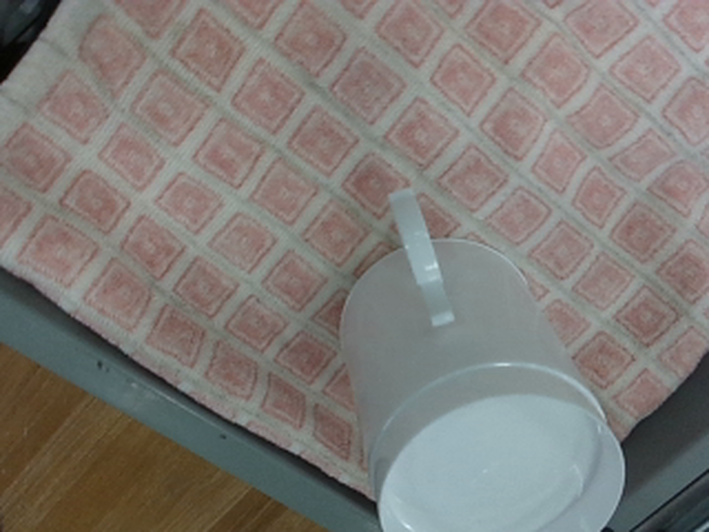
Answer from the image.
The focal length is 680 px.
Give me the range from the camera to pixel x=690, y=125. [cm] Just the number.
22.6
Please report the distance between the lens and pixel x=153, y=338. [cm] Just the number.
21.6
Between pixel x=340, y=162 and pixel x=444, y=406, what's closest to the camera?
pixel x=444, y=406
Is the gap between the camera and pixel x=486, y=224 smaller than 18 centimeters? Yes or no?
No
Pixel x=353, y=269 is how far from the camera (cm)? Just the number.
23.6
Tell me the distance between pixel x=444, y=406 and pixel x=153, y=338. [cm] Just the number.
10.0
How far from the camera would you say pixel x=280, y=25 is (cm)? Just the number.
20.7
